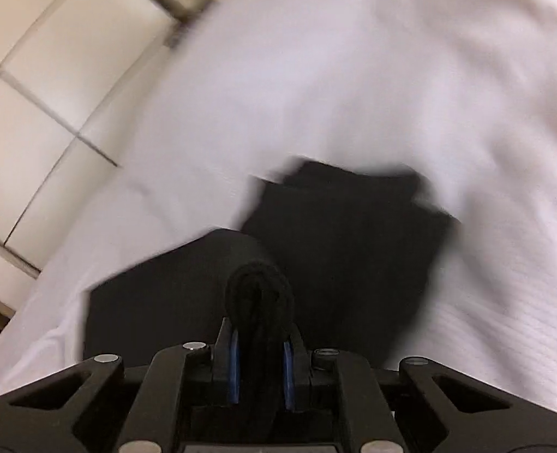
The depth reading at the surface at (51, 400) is 2.8 in.
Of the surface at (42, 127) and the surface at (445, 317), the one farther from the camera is the surface at (42, 127).
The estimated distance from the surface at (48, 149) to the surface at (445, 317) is 85.2 in.
